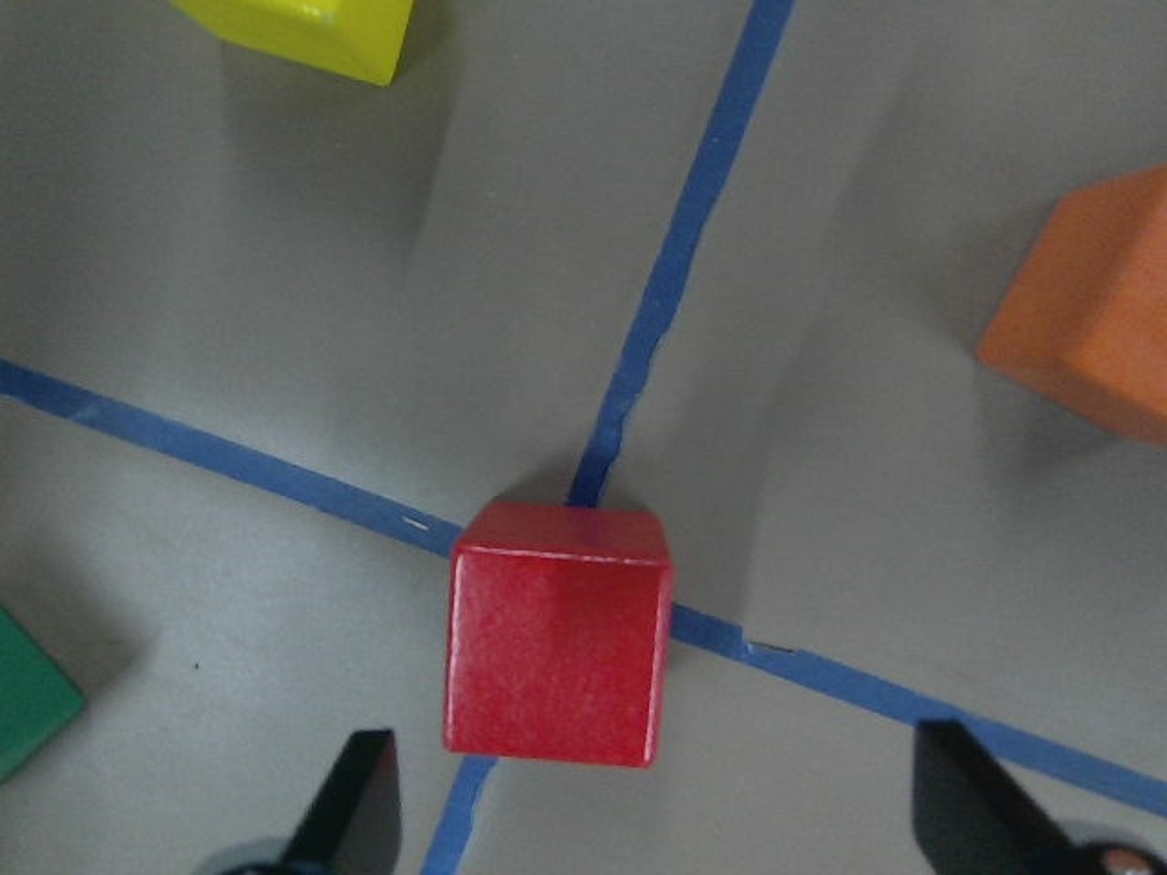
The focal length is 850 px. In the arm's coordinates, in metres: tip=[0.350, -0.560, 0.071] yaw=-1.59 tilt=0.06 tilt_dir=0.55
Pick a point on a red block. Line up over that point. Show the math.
Red block: pixel (560, 591)
Where the gripper would land: (644, 688)
Offset right in the picture ≈ -0.018 m
Offset up in the picture ≈ 0.022 m
Picture right, in the arm's axes = (cos(yaw), sin(yaw)) = (cos(-1.59), sin(-1.59)) = (-0.019, -1.000)
Picture up, in the arm's axes = (-sin(yaw), cos(yaw)) = (1.000, -0.019)
Move = offset right × picture right + offset up × picture up = -0.018 × (-0.019, -1.000) + 0.022 × (1.000, -0.019) = (0.022, 0.018) m
Target = tip + move = (0.350, -0.560) + (0.022, 0.018) = (0.372, -0.542) m
Distance to move = √(0.022² + 0.018²) = 0.028 m
Lined up to begin with (within 0.02 m)? 0.028 ≥ 0.02, so no
